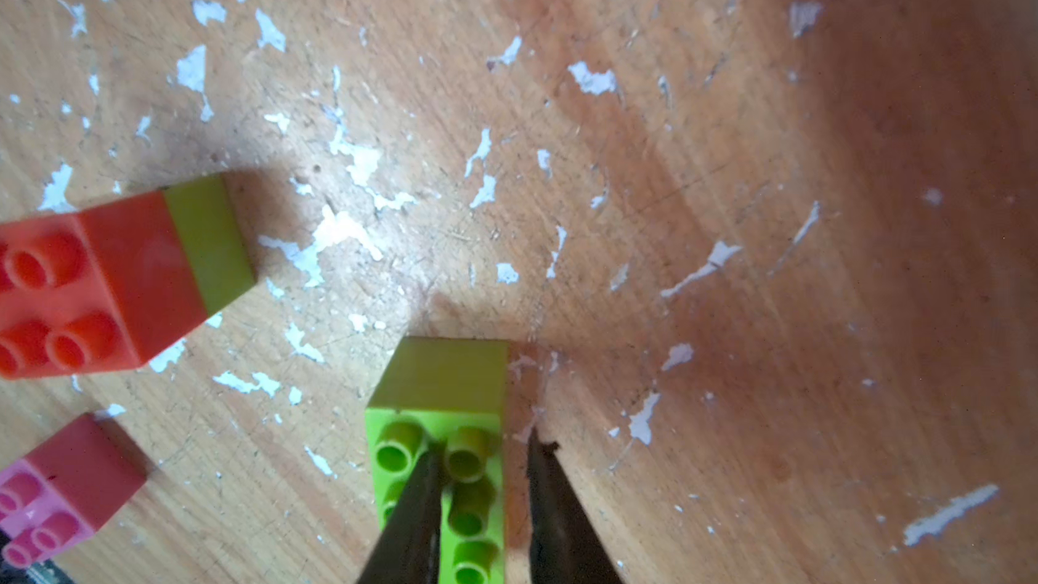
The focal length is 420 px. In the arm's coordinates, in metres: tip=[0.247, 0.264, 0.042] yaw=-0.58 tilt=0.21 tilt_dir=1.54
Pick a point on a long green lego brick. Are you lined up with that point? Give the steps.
Long green lego brick: pixel (199, 203)
Spot straight below the gripper: (489, 471)
Offset right in the picture: about -0.075 m
Offset up in the picture: about 0.052 m
Picture right, in the arm's axes = (cos(yaw), sin(yaw)) = (cos(-0.58), sin(-0.58)) = (0.836, -0.548)
Picture up, in the arm's axes = (-sin(yaw), cos(yaw)) = (0.548, 0.836)
Move = offset right * picture right + offset up * picture up = -0.075 * (0.836, -0.548) + 0.052 * (0.548, 0.836) = (-0.034, 0.085) m
Goal = tip + move = (0.247, 0.264) + (-0.034, 0.085) = (0.213, 0.349) m
Distance to move = sqrt((-0.034)^2 + 0.085^2) = 0.092 m
Lined up (within 0.02 m)? 0.092 >= 0.02, so no
